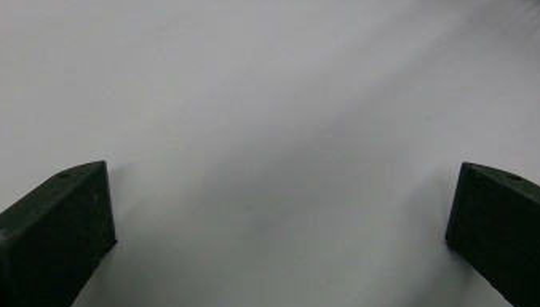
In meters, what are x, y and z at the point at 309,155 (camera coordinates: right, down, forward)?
(0.016, 0.001, 0.147)

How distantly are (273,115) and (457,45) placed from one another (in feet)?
0.340

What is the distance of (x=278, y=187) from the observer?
0.140 metres

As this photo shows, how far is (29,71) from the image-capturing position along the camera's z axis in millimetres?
152

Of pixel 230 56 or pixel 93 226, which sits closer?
pixel 93 226

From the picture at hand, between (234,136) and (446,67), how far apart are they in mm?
110

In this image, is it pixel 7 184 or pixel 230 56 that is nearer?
pixel 7 184

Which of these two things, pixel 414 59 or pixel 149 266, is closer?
pixel 149 266

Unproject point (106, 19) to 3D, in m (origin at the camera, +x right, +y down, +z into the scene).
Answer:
(-0.082, -0.067, 0.168)

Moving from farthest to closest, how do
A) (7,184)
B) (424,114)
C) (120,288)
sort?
(424,114)
(7,184)
(120,288)

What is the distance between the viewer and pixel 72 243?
0.076 meters

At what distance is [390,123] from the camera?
0.157 m

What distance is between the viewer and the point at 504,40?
0.183m

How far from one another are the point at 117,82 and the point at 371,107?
0.116m

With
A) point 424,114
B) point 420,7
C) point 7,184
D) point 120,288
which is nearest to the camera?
point 120,288

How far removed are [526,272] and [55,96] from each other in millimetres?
176

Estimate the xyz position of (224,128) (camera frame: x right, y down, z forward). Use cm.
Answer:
(-2.0, -1.1, 14.8)

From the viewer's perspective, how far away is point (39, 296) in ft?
0.211

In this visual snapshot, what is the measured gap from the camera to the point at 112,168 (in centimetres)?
13.7

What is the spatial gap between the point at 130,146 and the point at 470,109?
0.153m

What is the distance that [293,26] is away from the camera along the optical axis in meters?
0.176

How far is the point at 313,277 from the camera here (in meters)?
0.128

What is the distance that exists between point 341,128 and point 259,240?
0.197 feet
